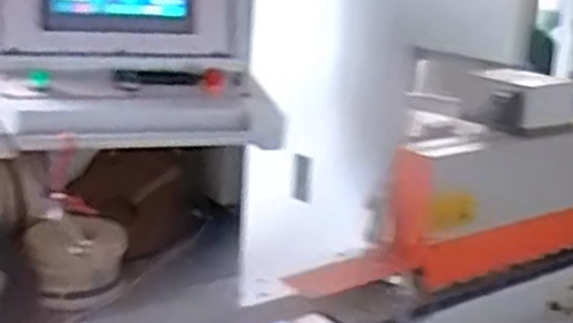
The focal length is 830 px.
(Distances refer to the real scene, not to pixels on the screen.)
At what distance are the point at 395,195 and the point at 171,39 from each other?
47.6 centimetres

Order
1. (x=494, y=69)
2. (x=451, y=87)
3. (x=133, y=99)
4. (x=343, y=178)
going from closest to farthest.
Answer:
(x=133, y=99)
(x=494, y=69)
(x=343, y=178)
(x=451, y=87)

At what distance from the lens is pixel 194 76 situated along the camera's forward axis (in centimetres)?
140.3

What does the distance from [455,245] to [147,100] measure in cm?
53.7

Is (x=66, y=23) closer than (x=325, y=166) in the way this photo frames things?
Yes

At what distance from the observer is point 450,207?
4.148 feet

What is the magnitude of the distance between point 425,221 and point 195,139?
0.38m

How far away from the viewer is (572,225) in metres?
1.51

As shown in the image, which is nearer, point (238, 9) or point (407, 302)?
point (407, 302)

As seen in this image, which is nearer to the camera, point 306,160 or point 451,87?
point 306,160

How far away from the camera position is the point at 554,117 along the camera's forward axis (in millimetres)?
1540

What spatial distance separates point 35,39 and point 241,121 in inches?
14.99

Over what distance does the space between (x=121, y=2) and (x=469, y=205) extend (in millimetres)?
666

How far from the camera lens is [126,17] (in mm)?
1439

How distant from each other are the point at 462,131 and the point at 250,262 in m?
0.71

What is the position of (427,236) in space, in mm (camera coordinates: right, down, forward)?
(221, 116, 1308)

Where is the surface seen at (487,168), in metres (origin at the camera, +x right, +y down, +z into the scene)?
(0.366, 0.013, 1.510)

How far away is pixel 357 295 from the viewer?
1.38 metres

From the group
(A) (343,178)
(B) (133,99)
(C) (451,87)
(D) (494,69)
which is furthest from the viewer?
(C) (451,87)

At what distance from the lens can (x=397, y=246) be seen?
1346mm

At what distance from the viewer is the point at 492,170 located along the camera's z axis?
4.970 ft

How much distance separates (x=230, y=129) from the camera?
1.33m

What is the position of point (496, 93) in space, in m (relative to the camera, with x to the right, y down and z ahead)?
(0.380, -0.122, 1.490)
